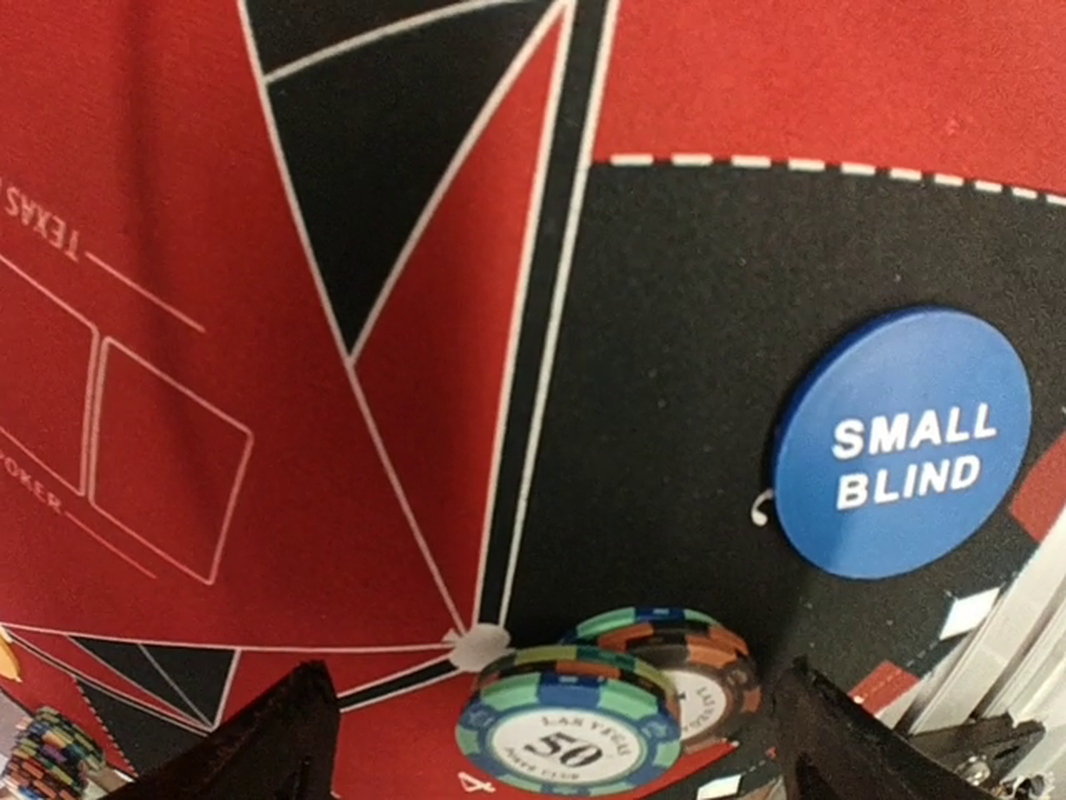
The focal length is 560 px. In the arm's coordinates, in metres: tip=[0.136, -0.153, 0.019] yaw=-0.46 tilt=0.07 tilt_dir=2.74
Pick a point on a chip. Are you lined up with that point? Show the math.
Chip: pixel (545, 732)
Going straight down, the gripper lands at: (554, 703)
Error right in the picture ≈ -0.001 m
Error up in the picture ≈ 0.003 m
Picture right, in the arm's axes = (cos(yaw), sin(yaw)) = (cos(-0.46), sin(-0.46)) = (0.896, -0.444)
Picture up, in the arm's axes = (-sin(yaw), cos(yaw)) = (0.444, 0.896)
Move = error right × picture right + error up × picture up = -0.001 × (0.896, -0.444) + 0.003 × (0.444, 0.896) = (0.000, 0.003) m
Target = tip + move = (0.136, -0.153) + (0.000, 0.003) = (0.136, -0.150) m
Length of the move = √(0.000² + 0.003²) = 0.003 m
Lined up (within 0.02 m)? 0.003 < 0.02, so yes
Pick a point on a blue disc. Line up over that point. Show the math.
Blue disc: pixel (905, 432)
Going straight down, the gripper lands at: (554, 703)
Error right in the picture ≈ 0.053 m
Error up in the picture ≈ 0.053 m
Picture right, in the arm's axes = (cos(yaw), sin(yaw)) = (cos(-0.46), sin(-0.46)) = (0.896, -0.444)
Picture up, in the arm's axes = (-sin(yaw), cos(yaw)) = (0.444, 0.896)
Move = error right × picture right + error up × picture up = 0.053 × (0.896, -0.444) + 0.053 × (0.444, 0.896) = (0.071, 0.024) m
Target = tip + move = (0.136, -0.153) + (0.071, 0.024) = (0.207, -0.129) m
Length of the move = √(0.071² + 0.024²) = 0.075 m
Lined up already (within 0.02 m)? 0.075 ≥ 0.02, so no
